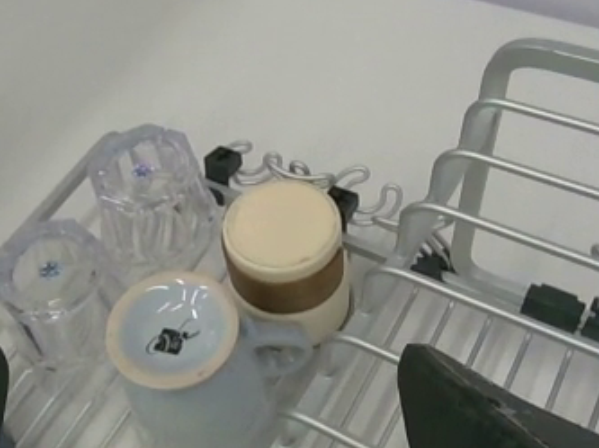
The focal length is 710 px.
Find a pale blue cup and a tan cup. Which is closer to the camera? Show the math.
Pale blue cup: pixel (193, 360), depth ~ 33.6 cm
Tan cup: pixel (285, 256), depth ~ 37.1 cm
Depths: 33.6 < 37.1
Closer: pale blue cup
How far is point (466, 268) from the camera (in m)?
0.399
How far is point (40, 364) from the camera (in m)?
0.406
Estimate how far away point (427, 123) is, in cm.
58.5
